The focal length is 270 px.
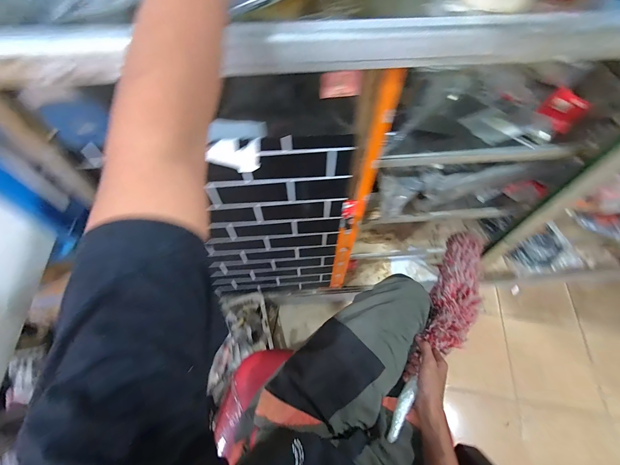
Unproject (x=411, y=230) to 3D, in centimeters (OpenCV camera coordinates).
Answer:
(44.7, -0.9, 120.8)

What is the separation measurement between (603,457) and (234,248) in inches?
47.18

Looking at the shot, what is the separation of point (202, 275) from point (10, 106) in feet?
1.280

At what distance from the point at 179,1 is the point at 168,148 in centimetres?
11.9

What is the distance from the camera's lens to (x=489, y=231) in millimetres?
879

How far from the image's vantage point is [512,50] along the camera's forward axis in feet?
1.072

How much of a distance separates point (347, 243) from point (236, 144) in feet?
1.358

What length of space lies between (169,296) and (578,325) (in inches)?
57.93

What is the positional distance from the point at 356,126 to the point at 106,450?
0.436m

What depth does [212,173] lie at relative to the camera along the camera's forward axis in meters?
0.488

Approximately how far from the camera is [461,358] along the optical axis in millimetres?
1028

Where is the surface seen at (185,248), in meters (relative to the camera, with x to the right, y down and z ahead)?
(-0.077, 0.010, 0.169)

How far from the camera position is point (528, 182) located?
68.6 centimetres

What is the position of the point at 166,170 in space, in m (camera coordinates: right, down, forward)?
(-0.093, -0.040, 0.176)

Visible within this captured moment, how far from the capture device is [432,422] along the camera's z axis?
0.453m

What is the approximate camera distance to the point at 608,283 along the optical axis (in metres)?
1.090

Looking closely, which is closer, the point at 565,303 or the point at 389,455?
the point at 389,455

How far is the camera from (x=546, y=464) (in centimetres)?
82.4

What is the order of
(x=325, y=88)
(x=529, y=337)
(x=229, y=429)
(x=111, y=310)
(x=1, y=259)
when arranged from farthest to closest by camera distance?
(x=529, y=337) → (x=229, y=429) → (x=1, y=259) → (x=325, y=88) → (x=111, y=310)

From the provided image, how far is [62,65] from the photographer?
0.992ft

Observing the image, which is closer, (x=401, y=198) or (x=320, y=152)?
(x=320, y=152)

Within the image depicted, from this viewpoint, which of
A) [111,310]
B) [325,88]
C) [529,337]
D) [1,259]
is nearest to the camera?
[111,310]

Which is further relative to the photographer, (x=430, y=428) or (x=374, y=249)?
(x=374, y=249)
